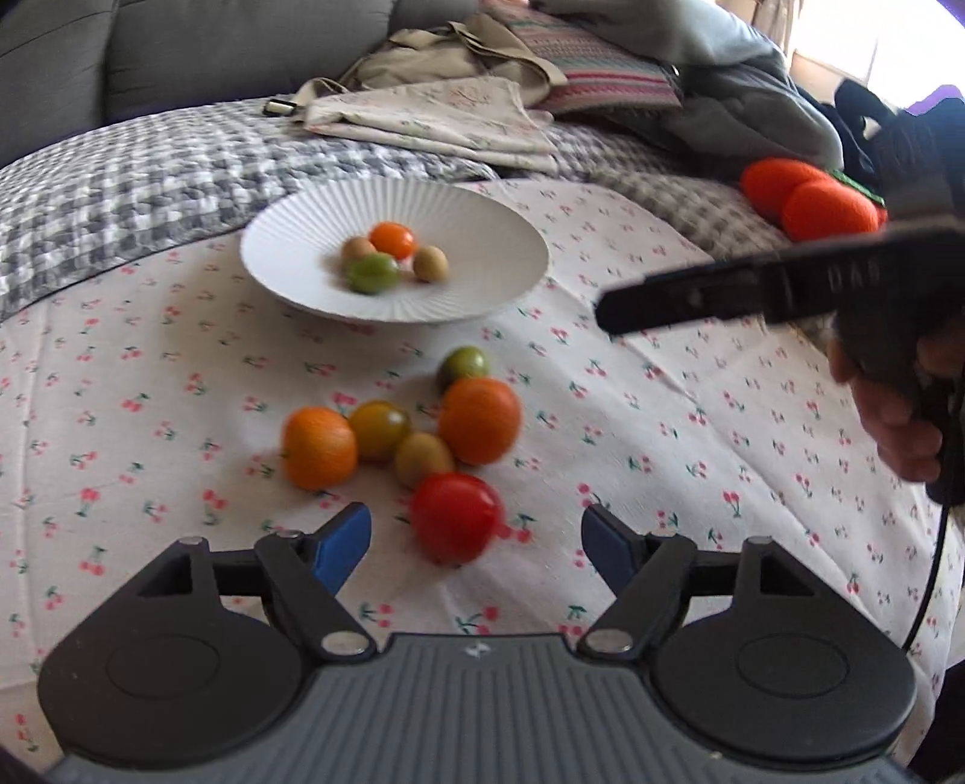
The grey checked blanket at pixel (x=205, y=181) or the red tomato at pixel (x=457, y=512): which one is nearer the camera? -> the red tomato
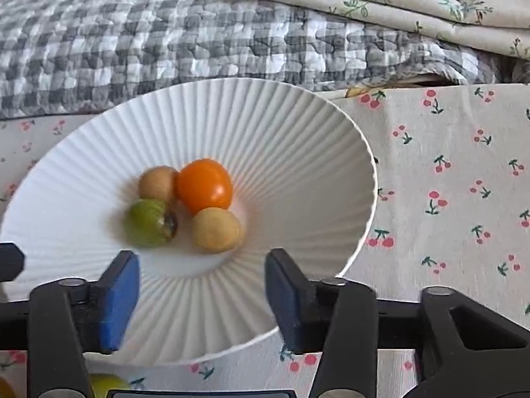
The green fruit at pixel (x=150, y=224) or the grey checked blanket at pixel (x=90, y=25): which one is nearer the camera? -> the green fruit
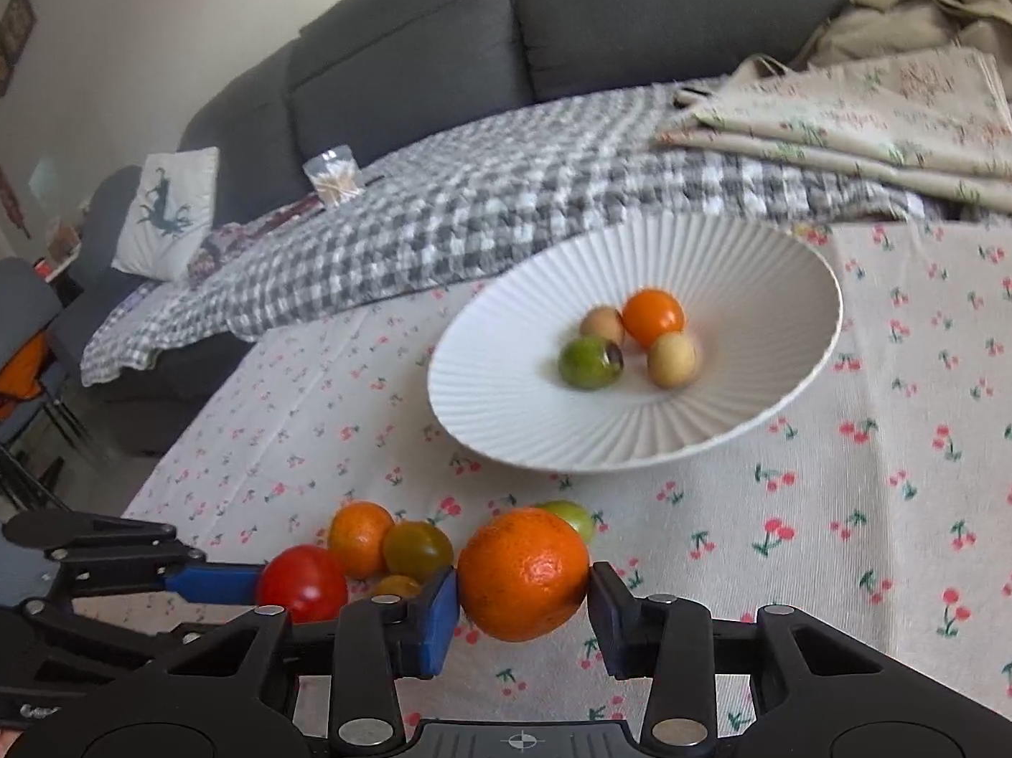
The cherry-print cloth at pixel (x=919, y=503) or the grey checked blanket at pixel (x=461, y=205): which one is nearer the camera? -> the cherry-print cloth
